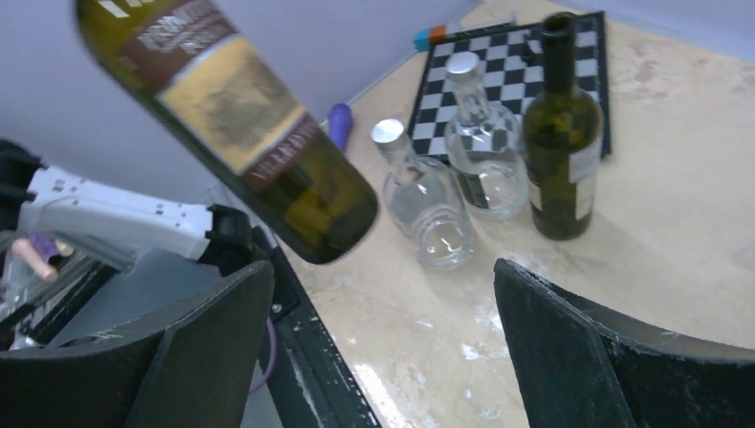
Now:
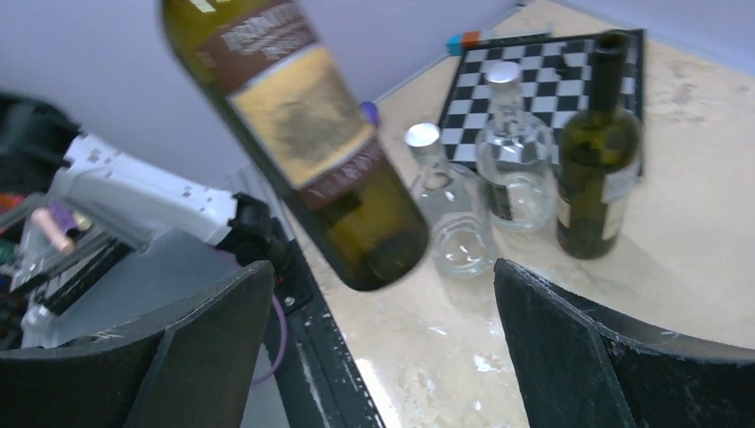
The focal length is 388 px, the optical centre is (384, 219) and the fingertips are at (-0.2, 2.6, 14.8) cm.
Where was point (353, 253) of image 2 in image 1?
[312, 234]
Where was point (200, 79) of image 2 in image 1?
[129, 85]
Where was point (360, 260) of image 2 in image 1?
[319, 241]
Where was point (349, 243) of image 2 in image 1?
[305, 225]
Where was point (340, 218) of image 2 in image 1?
[293, 202]
